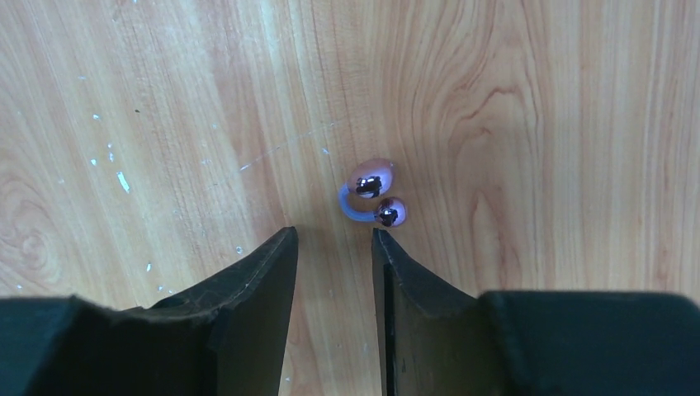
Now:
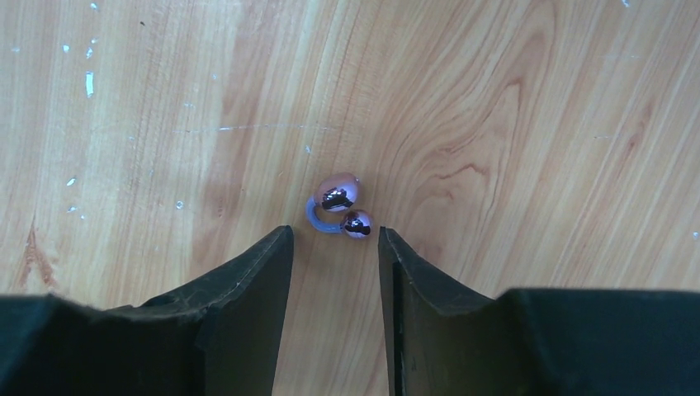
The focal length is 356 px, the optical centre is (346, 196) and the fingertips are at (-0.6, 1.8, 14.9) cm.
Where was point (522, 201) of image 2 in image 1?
[571, 100]
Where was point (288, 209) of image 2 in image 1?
[333, 214]
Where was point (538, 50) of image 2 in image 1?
out of view
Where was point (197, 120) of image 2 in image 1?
[218, 170]
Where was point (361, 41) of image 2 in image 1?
[327, 24]
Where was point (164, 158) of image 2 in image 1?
[208, 216]
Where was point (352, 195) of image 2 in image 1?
[385, 175]
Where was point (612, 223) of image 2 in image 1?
[697, 74]
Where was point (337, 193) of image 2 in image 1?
[367, 181]
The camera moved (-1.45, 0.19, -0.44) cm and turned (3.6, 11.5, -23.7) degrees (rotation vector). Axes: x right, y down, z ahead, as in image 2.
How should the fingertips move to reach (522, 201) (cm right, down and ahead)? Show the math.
Match in image 1: (571, 100)
Lens distortion: small
With the camera's turn undone = (571, 100) rotated by (-3.6, -11.5, 23.7) degrees = (494, 205)
Shift in x = 494 - 522 = -28 px
Pixels from centre = 494 - 346 = 148 px
Depth = (focal length · move right - pixels from centre · move ahead) / shift = (356 · (-1.45) - 148 · (-0.44)) / (-28) = (-516.2 - (-65.12)) / (-28) = -451.08 / (-28) = 16.1 cm
Right of the camera ≈ 8.1 cm
Down from the camera ≈ 0.3 cm
From the fingertips = (right, down, depth) - fingertips = (8.1, 0.3, 16.1) - (-0.6, 1.8, 14.9) = (8.7, -1.5, 1.2) cm
If I closed now, would that point be between the fingertips? no
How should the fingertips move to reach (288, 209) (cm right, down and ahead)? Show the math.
Match in image 1: (333, 214)
Lens distortion: small
With the camera's turn undone = (333, 214) rotated by (-3.6, -11.5, 23.7) degrees = (251, 215)
Shift in x = 251 - 288 = -37 px
Pixels from centre = 251 - 346 = -95 px
Depth = (focal length · move right - pixels from centre · move ahead) / shift = (356 · (-1.45) - (-95) · (-0.44)) / (-37) = (-516.2 - 41.8) / (-37) = -558 / (-37) = 15.1 cm
Right of the camera = (x - centre x) · depth / focal length = (288 - 346) · 15.1 / 356 = -2.5 cm
Down from the camera = (y - centre y) · depth / focal length = (209 - 196) · 15.1 / 356 = 0.6 cm
From the fingertips = (right, down, depth) - fingertips = (-2.5, 0.6, 15.1) - (-0.6, 1.8, 14.9) = (-1.9, -1.2, 0.2) cm
If I closed now, would that point be between the fingertips? maybe
